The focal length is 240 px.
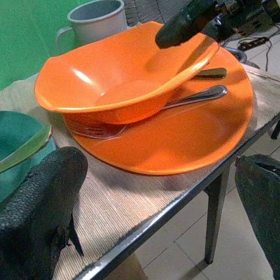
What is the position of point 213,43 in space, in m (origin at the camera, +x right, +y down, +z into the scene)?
(0.063, -0.082, 0.201)

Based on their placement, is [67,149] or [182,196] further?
[182,196]

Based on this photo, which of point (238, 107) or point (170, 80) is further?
point (238, 107)

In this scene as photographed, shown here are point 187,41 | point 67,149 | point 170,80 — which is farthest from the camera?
point 187,41

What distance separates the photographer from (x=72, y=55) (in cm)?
29.6

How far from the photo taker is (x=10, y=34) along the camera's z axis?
346 millimetres

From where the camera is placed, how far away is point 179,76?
0.595 feet

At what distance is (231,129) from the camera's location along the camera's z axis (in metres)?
0.22

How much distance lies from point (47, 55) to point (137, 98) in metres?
0.28

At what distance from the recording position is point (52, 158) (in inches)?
3.22

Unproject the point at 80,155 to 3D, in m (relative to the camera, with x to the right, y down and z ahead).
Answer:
(-0.024, 0.006, 0.097)

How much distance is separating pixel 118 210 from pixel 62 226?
12.0 centimetres

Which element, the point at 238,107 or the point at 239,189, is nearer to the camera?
the point at 239,189

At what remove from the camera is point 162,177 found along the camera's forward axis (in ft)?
0.67

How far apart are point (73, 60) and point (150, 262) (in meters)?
0.69

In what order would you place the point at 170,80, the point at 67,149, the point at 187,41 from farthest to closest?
the point at 187,41 > the point at 170,80 > the point at 67,149

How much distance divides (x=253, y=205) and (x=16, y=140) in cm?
22.2

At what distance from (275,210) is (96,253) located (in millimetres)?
140

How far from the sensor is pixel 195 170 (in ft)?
0.65

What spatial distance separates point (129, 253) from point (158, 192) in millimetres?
53

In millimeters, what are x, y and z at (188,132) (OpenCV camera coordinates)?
(46, -7, 227)

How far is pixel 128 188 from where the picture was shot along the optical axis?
204 millimetres

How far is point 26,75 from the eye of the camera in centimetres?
38.9
